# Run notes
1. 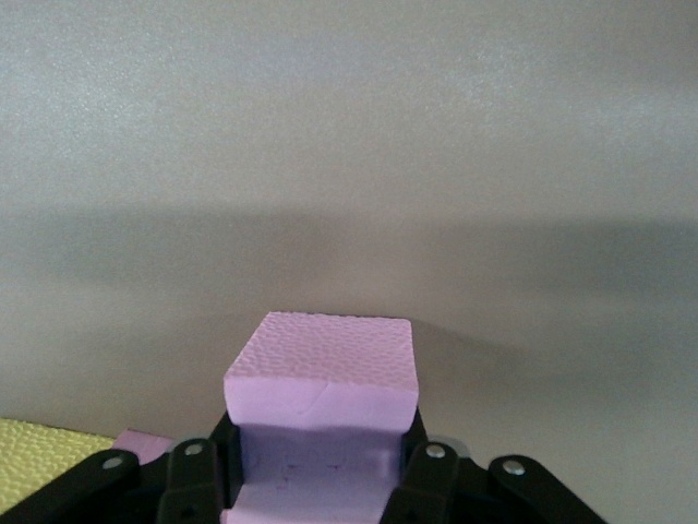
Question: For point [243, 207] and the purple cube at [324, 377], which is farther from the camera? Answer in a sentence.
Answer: Checking point [243, 207] against the purple cube at [324, 377], the farther from the camera turns out to be point [243, 207].

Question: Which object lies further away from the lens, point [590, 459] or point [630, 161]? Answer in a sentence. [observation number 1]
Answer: Of point [590, 459] and point [630, 161], the one sitting further away is point [590, 459].

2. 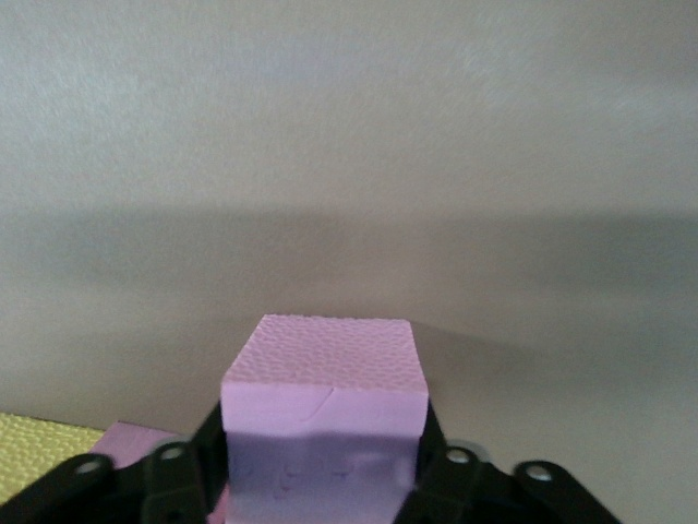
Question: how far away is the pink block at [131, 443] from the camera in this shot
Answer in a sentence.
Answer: Looking through the camera, the pink block at [131, 443] is about 17.5 centimeters away.

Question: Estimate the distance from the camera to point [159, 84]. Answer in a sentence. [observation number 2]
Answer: Judging by eye, point [159, 84] is 15.2 centimeters from the camera.

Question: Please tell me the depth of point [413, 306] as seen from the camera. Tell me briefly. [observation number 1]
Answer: Point [413, 306] sits 17.7 centimeters from the camera.

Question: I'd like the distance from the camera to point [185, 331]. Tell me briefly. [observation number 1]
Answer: From the lens, point [185, 331] is about 18.2 centimeters away.

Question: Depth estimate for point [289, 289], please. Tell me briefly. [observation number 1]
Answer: Point [289, 289] appears at a camera distance of 17.6 centimeters.

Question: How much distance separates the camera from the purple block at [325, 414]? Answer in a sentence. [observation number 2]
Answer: The estimated depth of the purple block at [325, 414] from the camera is 11.9 centimeters.

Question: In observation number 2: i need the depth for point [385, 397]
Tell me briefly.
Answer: The range from the camera to point [385, 397] is 11.8 centimeters.

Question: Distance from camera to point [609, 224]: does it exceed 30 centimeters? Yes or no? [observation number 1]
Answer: no

